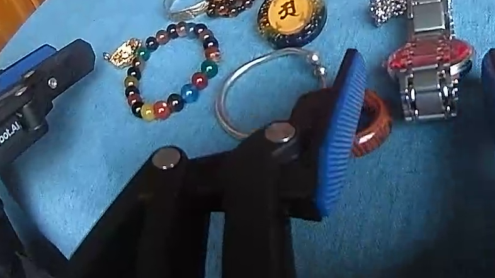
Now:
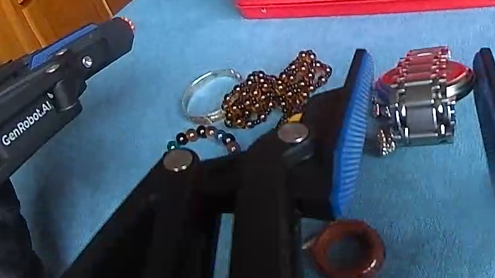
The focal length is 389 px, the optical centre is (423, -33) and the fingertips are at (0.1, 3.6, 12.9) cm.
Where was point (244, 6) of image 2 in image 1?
out of view
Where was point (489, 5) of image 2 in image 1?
out of view
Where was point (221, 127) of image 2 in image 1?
[203, 20]
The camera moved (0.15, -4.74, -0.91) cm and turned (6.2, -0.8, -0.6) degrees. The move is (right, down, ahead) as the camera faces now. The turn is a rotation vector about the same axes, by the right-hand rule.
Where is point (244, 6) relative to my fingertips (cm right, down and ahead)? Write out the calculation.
In image 1: out of view, so can't triangulate
Estimated depth ~ 29.5 cm
Right of the camera ~ -14.7 cm
Down from the camera ~ 3.2 cm
Offset = (right, down, depth) - fingertips = (-14.7, 3.2, 29.5) - (0.1, 3.6, 12.9) = (-14.8, -0.4, 16.6) cm
If I closed now, would that point be between the fingertips? no
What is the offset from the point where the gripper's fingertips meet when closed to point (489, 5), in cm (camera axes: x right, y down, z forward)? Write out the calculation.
In image 1: out of view, so can't triangulate
Estimated depth ~ 26.2 cm
Right of the camera = (x - centre x) * depth / focal length = (489 - 423) * 26.2 / 389 = 4.4 cm
Down from the camera = (y - centre y) * depth / focal length = (5 - (-33)) * 26.2 / 389 = 2.6 cm
Offset = (right, down, depth) - fingertips = (4.4, 2.6, 26.2) - (0.1, 3.6, 12.9) = (4.3, -1.0, 13.3) cm
If I closed now, would that point be between the fingertips? no
